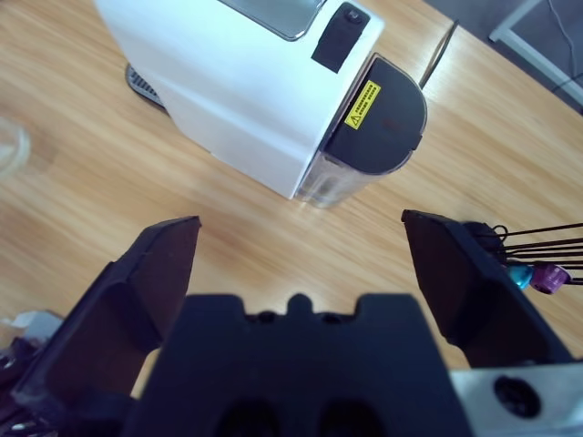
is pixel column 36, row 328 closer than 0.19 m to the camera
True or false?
false
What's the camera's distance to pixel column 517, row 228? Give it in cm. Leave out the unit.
43.0
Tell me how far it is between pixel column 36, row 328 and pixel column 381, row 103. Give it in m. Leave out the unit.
0.442
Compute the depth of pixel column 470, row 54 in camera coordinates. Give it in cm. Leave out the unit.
45.4
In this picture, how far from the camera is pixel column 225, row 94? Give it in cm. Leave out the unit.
21.2
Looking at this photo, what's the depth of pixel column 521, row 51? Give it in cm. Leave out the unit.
142.5
